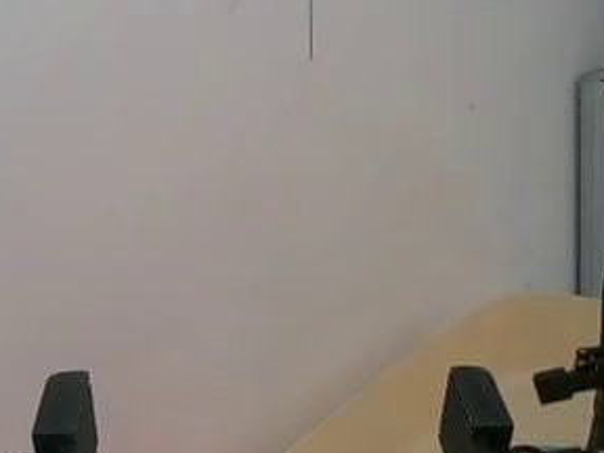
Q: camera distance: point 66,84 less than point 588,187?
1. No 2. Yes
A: 2. Yes
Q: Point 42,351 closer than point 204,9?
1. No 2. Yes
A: 2. Yes
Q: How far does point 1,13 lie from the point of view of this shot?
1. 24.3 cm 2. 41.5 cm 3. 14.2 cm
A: 2. 41.5 cm
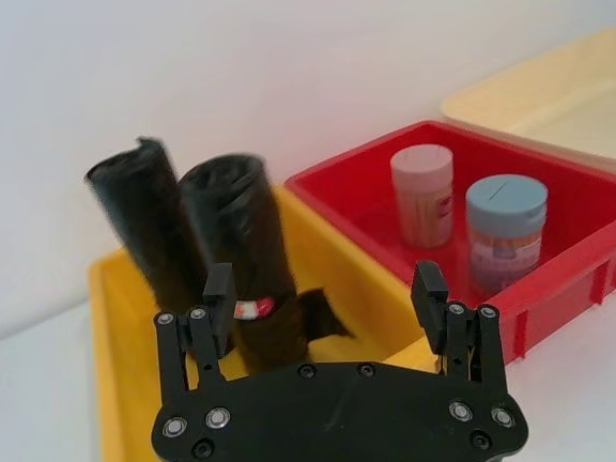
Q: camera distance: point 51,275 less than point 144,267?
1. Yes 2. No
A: 2. No
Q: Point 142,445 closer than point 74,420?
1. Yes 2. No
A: 1. Yes
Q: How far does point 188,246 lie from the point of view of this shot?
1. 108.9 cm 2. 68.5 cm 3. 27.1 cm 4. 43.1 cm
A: 3. 27.1 cm
